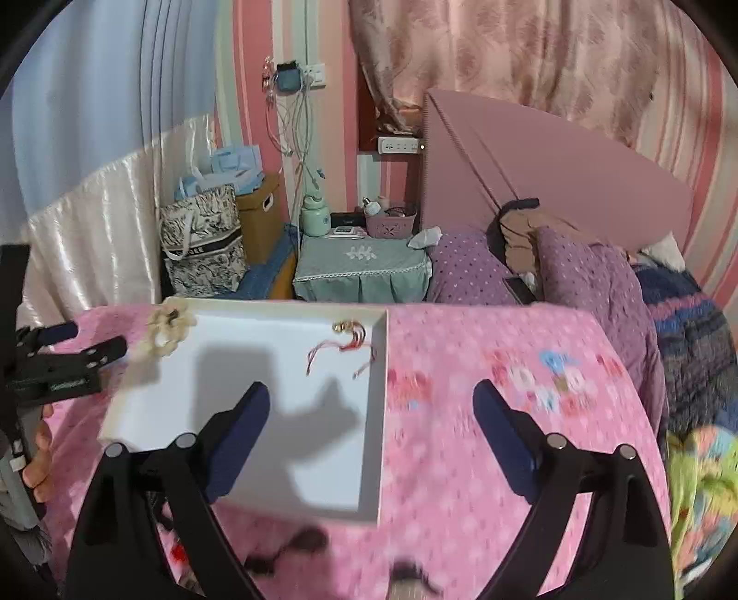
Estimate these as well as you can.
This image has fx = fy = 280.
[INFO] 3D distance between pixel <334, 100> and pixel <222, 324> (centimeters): 86
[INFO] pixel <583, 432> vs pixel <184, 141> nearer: pixel <583, 432>
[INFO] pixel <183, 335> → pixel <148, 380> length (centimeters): 8
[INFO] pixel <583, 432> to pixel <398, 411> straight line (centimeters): 23
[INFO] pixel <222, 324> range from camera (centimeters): 35
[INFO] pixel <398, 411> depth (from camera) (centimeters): 28
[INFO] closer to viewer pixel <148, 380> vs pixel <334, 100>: pixel <148, 380>
